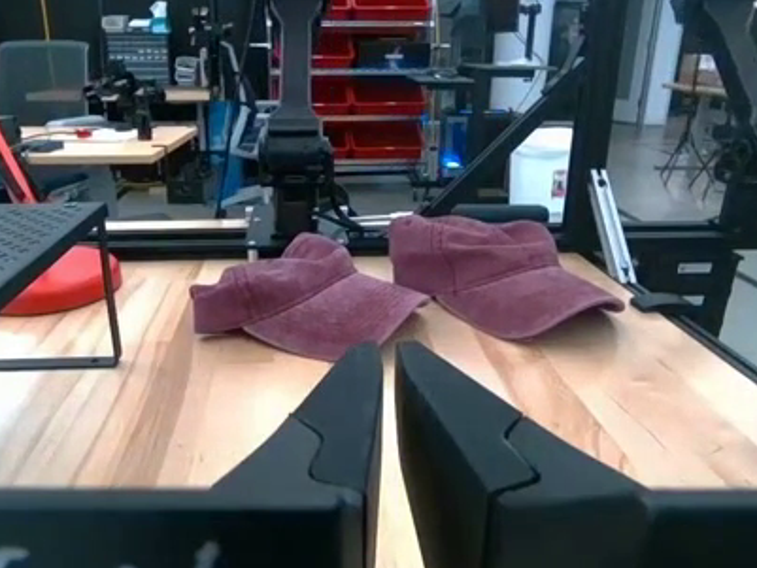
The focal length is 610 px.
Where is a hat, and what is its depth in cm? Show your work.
Pixel: (316, 308)
Edge pixels: (221, 276), (407, 316)
Span in pixels = √((407 − 221)² + (316 − 276)²) = 190 px
Actual span ≈ 17.3 cm
Distance from the camera = focal length × actual span ÷ span in pixels = 610 × 17.3 ÷ 190 = 55.5 cm
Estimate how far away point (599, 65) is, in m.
0.720
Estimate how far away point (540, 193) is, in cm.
334.3
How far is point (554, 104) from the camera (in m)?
0.749
